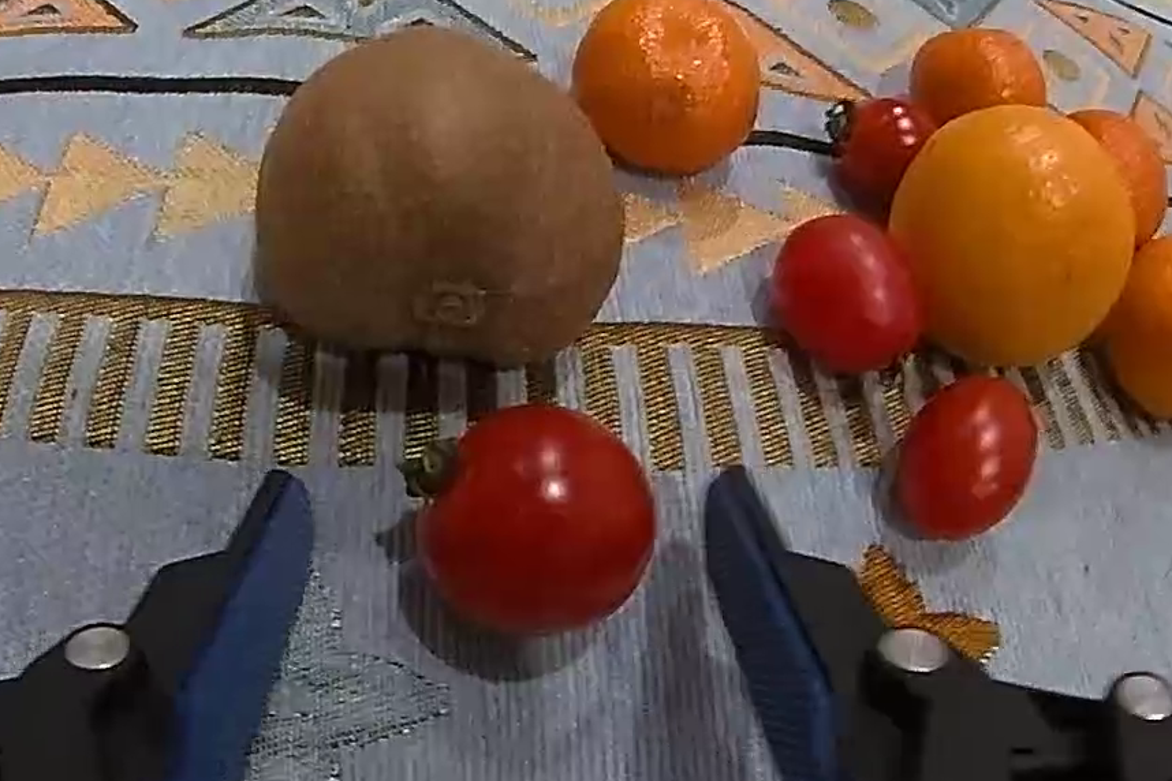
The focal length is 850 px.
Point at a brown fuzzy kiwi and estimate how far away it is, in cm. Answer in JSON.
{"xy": [436, 195], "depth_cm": 11.6}
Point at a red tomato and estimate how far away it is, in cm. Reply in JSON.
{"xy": [536, 527], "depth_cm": 10.2}
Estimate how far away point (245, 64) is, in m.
0.186
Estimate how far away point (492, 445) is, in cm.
10.8
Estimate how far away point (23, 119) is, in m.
0.165
